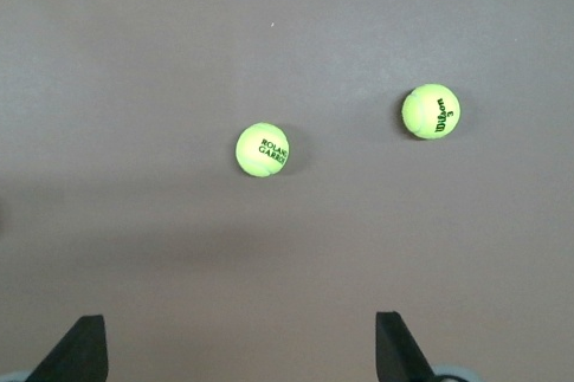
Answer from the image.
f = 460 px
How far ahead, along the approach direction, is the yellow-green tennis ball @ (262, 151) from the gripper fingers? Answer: Around 40.3 cm
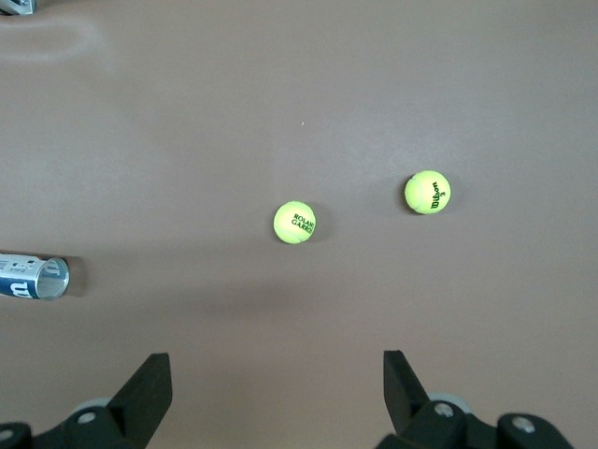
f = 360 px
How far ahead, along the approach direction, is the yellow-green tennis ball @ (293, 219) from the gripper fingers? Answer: Around 40.4 cm
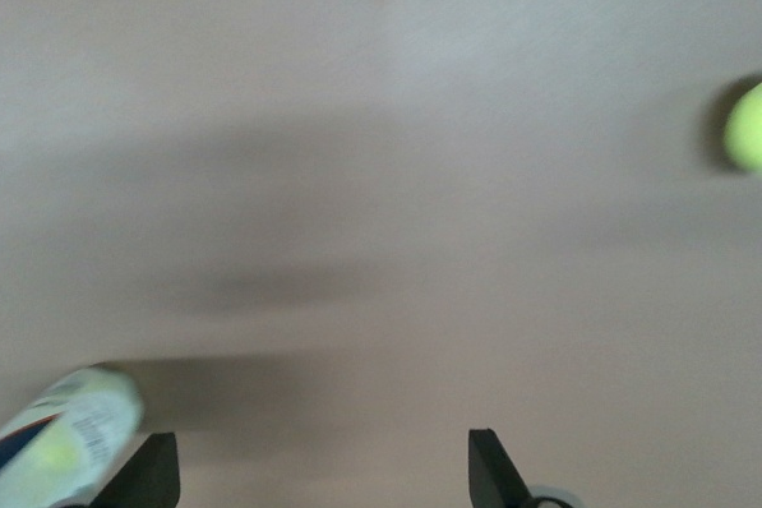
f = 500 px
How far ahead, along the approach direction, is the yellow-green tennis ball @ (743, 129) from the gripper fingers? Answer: Around 17.2 cm
